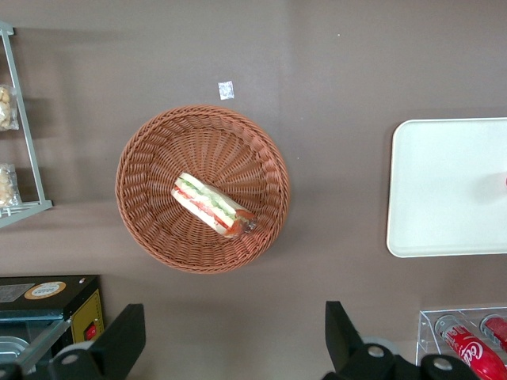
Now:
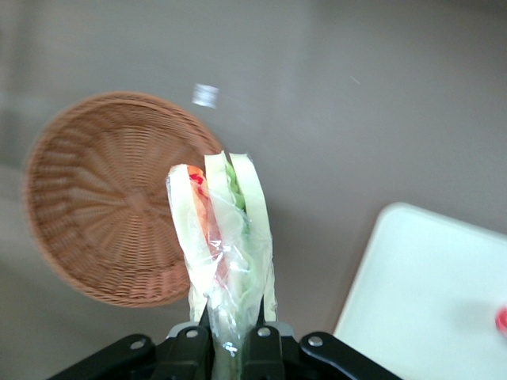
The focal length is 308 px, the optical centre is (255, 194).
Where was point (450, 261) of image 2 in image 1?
[458, 151]
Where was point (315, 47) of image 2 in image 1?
[299, 20]
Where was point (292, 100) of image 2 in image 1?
[295, 68]
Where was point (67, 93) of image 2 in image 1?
[118, 127]
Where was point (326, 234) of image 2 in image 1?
[356, 164]
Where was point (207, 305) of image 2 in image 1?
moved
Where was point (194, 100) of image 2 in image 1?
[222, 97]
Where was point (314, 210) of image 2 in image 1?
[340, 150]
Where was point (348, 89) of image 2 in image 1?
[336, 44]
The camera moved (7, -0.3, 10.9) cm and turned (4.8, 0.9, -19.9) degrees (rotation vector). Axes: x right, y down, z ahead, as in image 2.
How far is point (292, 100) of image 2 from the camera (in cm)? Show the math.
Match in image 1: (295, 68)
Lens distortion: small
Corrected for the turn = (295, 68) rotated by (-4.8, -0.9, 19.9) degrees = (324, 116)
Parallax in x = 324 − 292 = 32 px
Pixels from centre = 324 − 255 = 69 px
Depth = (focal length × move right − pixels from centre × move ahead) / parallax = (308 × 7 − 69 × 10.9) / 32 = (2156 − 752.1) / 32 = 1403.9 / 32 = 43.9 cm
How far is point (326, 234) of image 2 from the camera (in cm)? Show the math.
Match in image 1: (356, 164)
Lens distortion: small
Corrected for the turn = (356, 164) rotated by (-4.8, -0.9, 19.9) degrees = (350, 225)
Parallax in x = 350 − 326 = 24 px
Pixels from centre = 350 − 255 = 95 px
Depth = (focal length × move right − pixels from centre × move ahead) / parallax = (308 × 7 − 95 × 10.9) / 24 = (2156 − 1035.5) / 24 = 1120.5 / 24 = 46.7 cm
